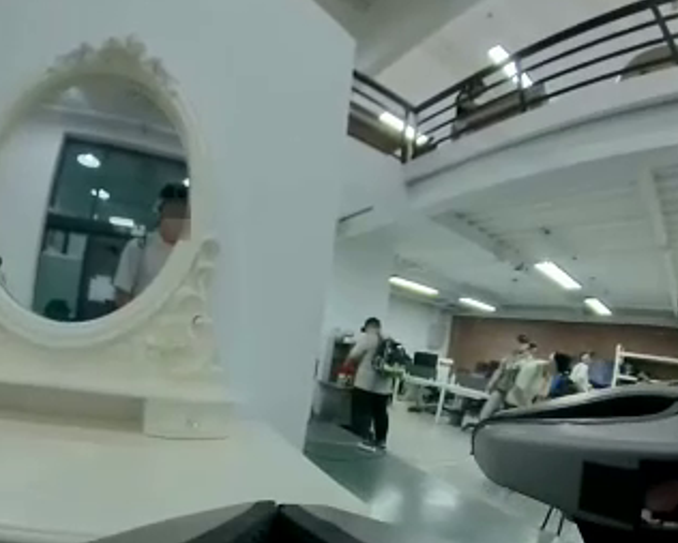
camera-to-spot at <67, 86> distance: 0.5 m
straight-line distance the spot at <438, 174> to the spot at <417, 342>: 3.1 m
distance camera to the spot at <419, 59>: 4.2 m
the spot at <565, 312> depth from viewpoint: 5.1 m
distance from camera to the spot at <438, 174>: 3.1 m
